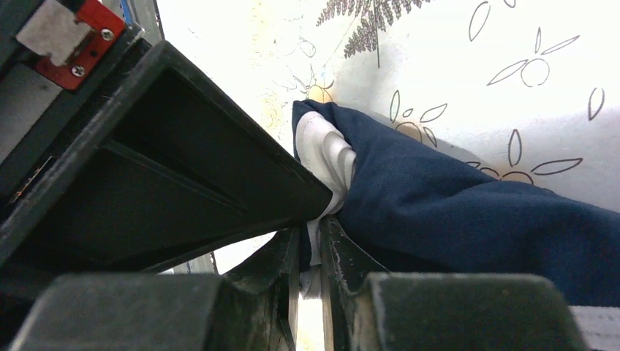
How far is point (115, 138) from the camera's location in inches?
2.68

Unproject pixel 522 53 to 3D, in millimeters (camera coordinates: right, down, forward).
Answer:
(54, -33, 81)

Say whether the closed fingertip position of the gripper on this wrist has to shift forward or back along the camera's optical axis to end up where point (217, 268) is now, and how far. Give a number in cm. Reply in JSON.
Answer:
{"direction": "forward", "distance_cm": 13.4}

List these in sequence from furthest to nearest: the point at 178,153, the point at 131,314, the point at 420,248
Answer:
the point at 420,248 > the point at 178,153 > the point at 131,314

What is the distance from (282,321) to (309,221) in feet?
0.163

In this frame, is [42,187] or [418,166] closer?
[42,187]

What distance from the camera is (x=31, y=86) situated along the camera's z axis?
62mm

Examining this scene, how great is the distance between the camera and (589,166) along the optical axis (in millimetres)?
78

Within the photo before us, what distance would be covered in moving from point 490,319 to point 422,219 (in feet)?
0.242

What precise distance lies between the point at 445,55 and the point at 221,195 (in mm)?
80

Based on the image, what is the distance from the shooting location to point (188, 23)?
20.2 cm

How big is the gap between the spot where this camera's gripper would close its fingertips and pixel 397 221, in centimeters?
5.1

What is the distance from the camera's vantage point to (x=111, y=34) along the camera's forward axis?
2.58 inches

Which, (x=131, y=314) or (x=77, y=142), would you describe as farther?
(x=77, y=142)

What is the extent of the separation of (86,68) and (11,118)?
1.8cm

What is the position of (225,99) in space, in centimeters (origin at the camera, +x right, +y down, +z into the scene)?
(-2.1, -2.0, 7.7)

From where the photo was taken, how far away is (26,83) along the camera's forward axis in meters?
0.061

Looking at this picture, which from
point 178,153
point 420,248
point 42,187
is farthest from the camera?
point 420,248

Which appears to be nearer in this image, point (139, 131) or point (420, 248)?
point (139, 131)

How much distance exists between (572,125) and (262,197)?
88 mm

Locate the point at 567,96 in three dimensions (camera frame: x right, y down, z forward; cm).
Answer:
(6.3, -2.0, 7.7)

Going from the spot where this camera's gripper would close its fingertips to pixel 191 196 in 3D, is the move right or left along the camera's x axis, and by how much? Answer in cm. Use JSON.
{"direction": "left", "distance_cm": 3.5}

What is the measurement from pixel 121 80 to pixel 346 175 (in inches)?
3.16

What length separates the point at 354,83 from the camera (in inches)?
4.80

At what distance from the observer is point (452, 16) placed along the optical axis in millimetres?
91

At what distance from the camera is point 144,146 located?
7.8 centimetres

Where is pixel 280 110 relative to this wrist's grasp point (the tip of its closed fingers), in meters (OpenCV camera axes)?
(-0.016, -0.053, 0.009)
